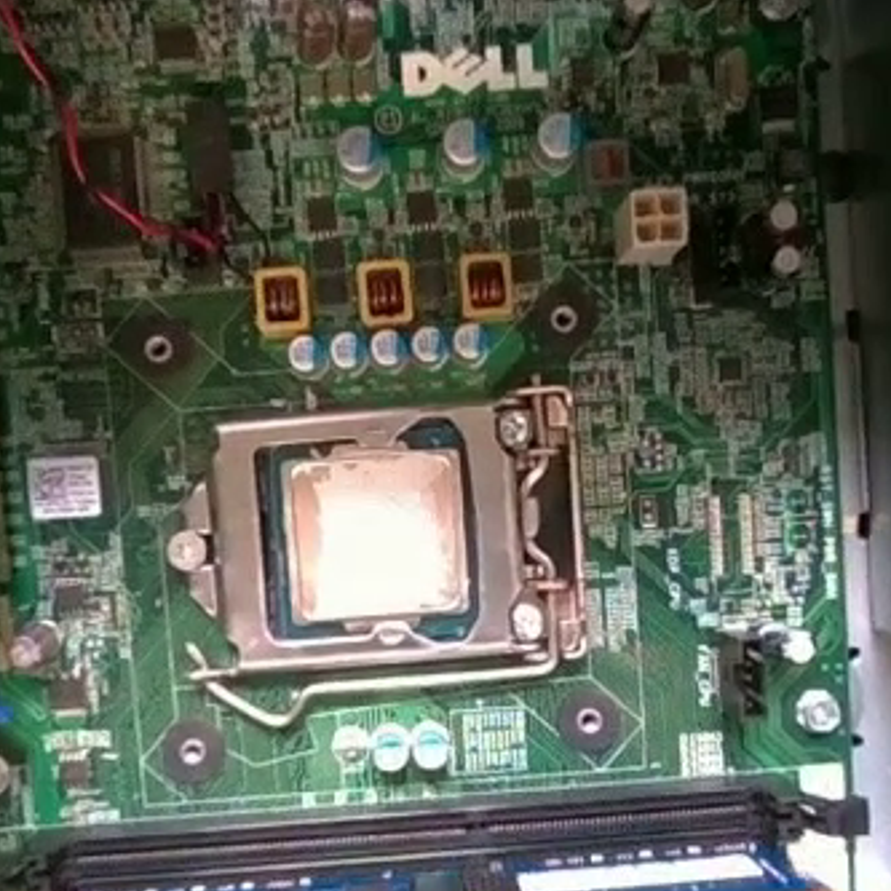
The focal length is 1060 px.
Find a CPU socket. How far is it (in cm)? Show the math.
Location: (367, 549)
Edge pixels: (188, 582), (579, 536)
Size in pixels = √((579 − 188)² + (582 − 536)²) = 394 px
Actual size ≈ 7.3 cm
Distance = focal length × actual size ÷ size in pixels = 1060 × 7.3 ÷ 394 = 19.6 cm
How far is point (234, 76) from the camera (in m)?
0.192
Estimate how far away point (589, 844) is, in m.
0.195
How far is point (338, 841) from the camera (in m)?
0.196
